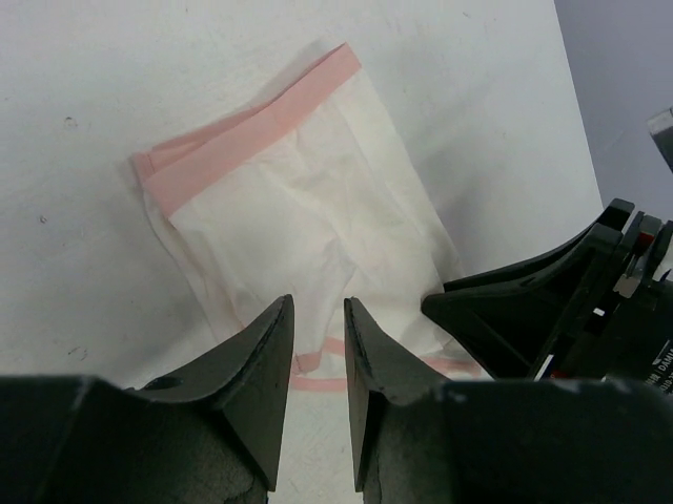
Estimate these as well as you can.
depth to the spot at (335, 310) (m): 0.235
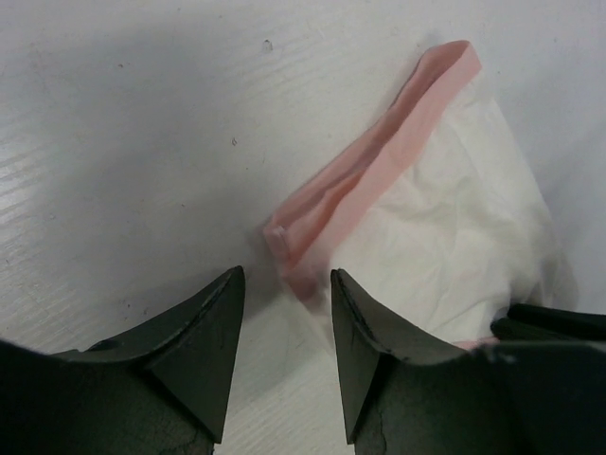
depth to the spot at (302, 28) (m): 0.147
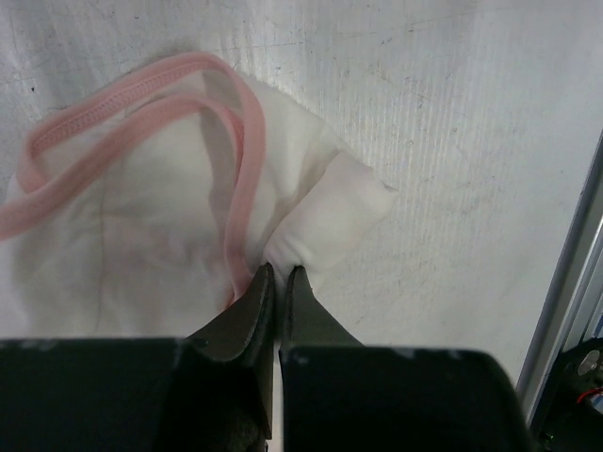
depth to the spot at (194, 92) (m): 0.120
